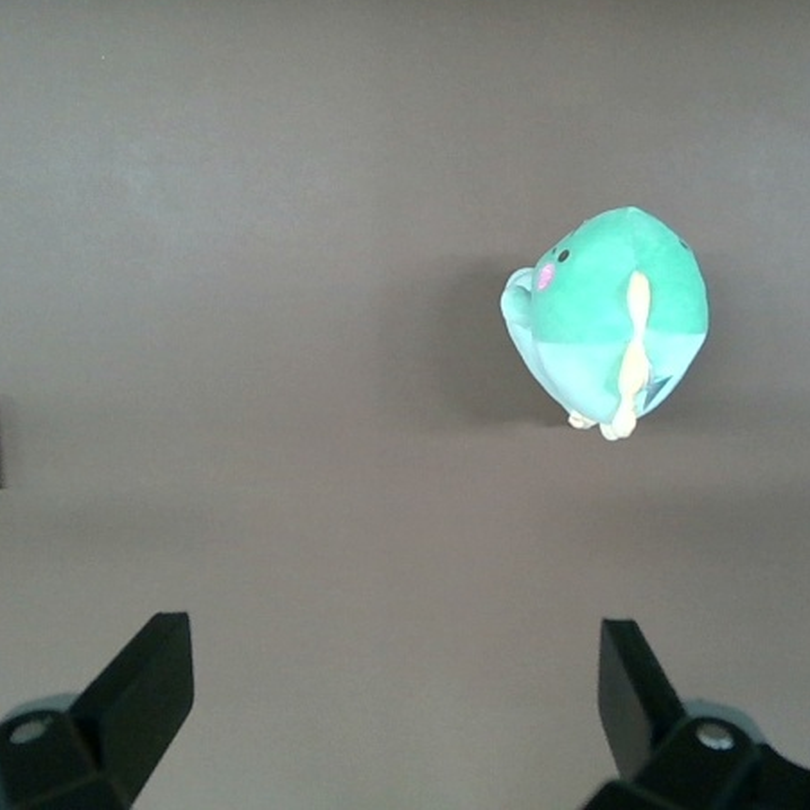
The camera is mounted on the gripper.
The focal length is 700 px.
**What left-right and up-down translation of the end effector aligns it with the green plush toy at (606, 320), leaving depth alone? Roughly is fine.**
0.10 m right and 0.07 m up, roughly.

**How far is the green plush toy at (606, 320) in front of your fingers, counting only the gripper's forward direction? Roughly is fine.**
The green plush toy at (606, 320) is 0.22 m ahead.

